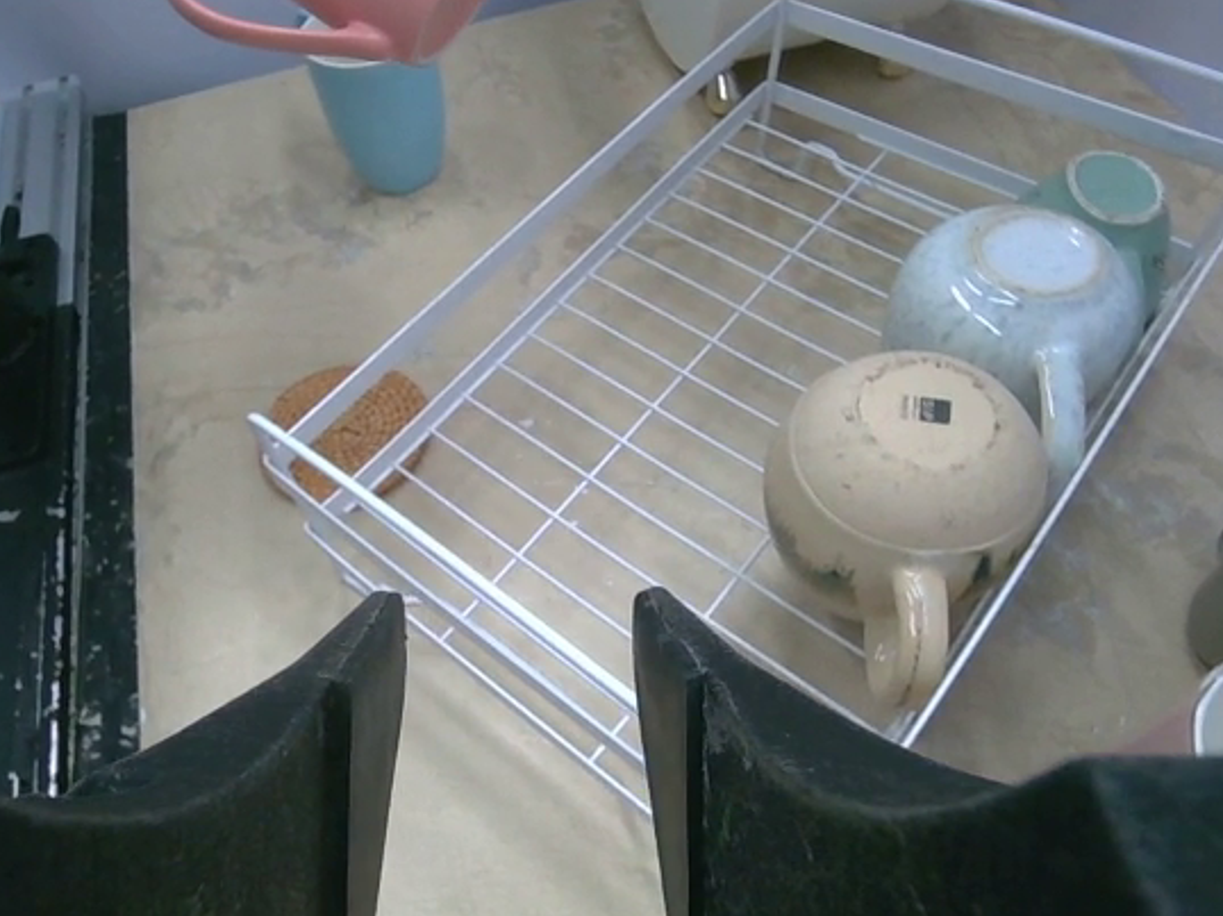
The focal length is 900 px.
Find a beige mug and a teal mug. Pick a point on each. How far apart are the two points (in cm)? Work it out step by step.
Beige mug: at (905, 480), depth: about 30.5 cm
Teal mug: at (1108, 189), depth: about 40.4 cm
Offset in the image plane: about 19.3 cm
Depth offset = 40.4 - 30.5 = 9.9 cm
Total distance = sqrt(offset in the image plane^2 + depth offset^2) = sqrt(19.3^2 + 9.9^2) = 21.7 cm
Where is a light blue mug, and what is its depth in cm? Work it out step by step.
Pixel: (385, 110)
Edge pixels: (330, 126), (444, 126)
Size in pixels = 444 - 330 = 114 px
Physical size: about 7.4 cm
Depth = focal length * physical size / size in pixels = 900 * 7.4 / 114 = 58.4 cm
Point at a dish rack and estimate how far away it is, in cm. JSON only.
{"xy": [587, 476], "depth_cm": 45.5}
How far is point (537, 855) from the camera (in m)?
0.379
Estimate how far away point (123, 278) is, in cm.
60.3
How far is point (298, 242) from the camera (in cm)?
60.3
